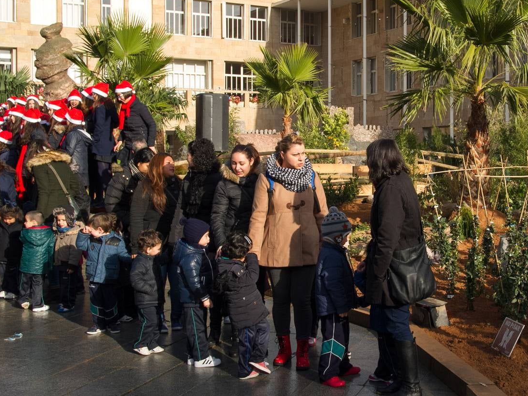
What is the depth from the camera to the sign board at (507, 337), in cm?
630.9
